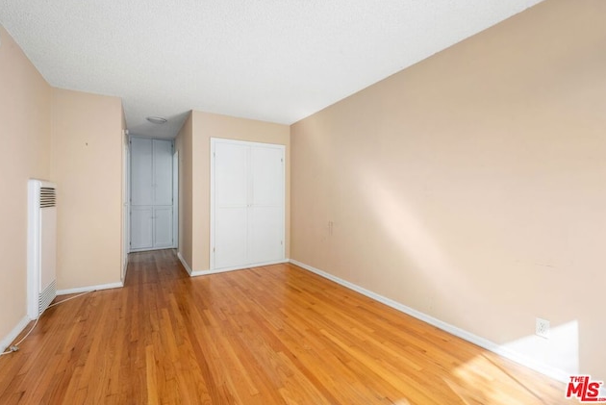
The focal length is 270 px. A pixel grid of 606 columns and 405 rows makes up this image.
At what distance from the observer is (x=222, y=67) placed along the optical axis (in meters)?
2.75

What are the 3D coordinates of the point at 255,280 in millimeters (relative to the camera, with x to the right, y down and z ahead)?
(-686, 1126, 3847)

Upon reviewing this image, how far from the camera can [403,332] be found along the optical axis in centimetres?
237

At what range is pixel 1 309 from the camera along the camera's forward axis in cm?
206

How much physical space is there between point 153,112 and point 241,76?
6.75 ft

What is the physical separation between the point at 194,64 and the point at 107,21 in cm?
77

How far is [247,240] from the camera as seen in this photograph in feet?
15.0

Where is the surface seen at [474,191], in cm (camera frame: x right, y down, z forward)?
(143, -9, 221)

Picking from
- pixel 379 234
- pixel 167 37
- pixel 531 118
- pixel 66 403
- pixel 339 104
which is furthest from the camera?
pixel 339 104

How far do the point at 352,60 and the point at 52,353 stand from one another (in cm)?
355

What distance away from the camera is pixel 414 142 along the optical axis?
270 centimetres

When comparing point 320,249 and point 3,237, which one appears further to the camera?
point 320,249

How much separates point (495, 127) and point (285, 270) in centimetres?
337

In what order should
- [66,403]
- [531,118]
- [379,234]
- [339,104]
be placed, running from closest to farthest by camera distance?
[66,403] → [531,118] → [379,234] → [339,104]

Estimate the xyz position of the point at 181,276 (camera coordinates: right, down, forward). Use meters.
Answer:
(-1.87, 1.14, 4.09)

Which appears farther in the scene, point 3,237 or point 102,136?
point 102,136

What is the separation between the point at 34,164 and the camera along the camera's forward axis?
2.68m

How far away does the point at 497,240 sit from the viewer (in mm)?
2068

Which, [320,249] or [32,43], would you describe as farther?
[320,249]

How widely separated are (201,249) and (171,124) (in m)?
2.43

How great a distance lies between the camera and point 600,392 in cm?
158

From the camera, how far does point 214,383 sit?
5.62ft

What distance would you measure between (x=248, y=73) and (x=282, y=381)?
2.84 meters
